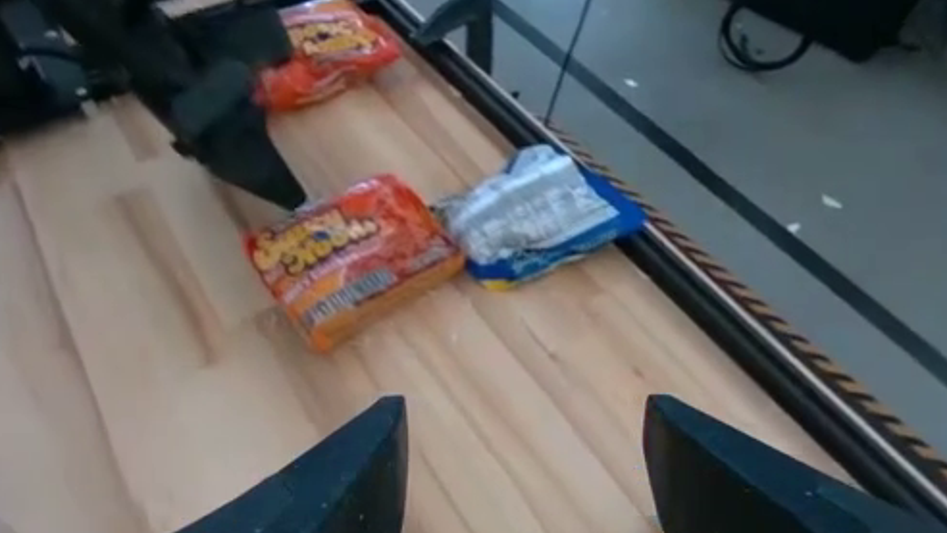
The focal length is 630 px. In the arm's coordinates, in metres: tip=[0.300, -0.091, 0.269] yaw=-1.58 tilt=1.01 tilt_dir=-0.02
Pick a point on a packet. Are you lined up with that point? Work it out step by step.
Packet: pixel (360, 253)
Going straight down, the gripper lands: below the picture
Error right in the picture ≈ -0.088 m
Error up in the picture ≈ 0.253 m
Picture right, in the arm's axes = (cos(yaw), sin(yaw)) = (cos(-1.58), sin(-1.58)) = (-0.009, -1.000)
Picture up, in the arm's axes = (-sin(yaw), cos(yaw)) = (1.000, -0.009)
Move = error right · picture right + error up · picture up = -0.088 · (-0.009, -1.000) + 0.253 · (1.000, -0.009) = (0.254, 0.086) m
New position = tip + move = (0.300, -0.091) + (0.254, 0.086) = (0.554, -0.005) m
Distance to move = √(0.254² + 0.086²) = 0.268 m
Lined up (within 0.02 m)? 0.268 ≥ 0.02, so no
